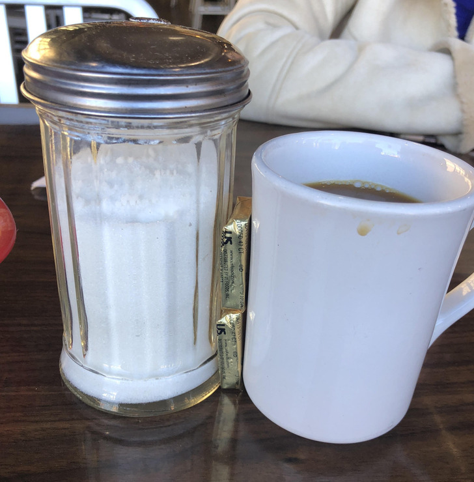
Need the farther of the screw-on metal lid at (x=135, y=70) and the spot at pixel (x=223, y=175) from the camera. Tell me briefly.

The spot at pixel (x=223, y=175), it's more distant.

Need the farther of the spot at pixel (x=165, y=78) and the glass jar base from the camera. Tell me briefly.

The glass jar base, it's more distant.

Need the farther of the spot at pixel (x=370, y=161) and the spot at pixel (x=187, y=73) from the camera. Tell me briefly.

The spot at pixel (x=370, y=161), it's more distant.

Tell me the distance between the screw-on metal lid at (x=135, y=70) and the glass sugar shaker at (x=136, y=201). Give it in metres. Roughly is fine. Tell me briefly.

Somewhere around 0.05 m.

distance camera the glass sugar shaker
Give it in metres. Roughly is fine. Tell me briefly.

Around 0.27 m.

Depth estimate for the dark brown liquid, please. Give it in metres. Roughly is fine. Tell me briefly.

Close to 0.28 m.

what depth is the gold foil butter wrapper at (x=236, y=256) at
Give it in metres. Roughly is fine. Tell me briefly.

0.28 m.

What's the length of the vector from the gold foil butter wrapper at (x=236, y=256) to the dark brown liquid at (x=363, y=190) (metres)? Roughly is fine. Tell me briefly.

Around 0.05 m, point to point.

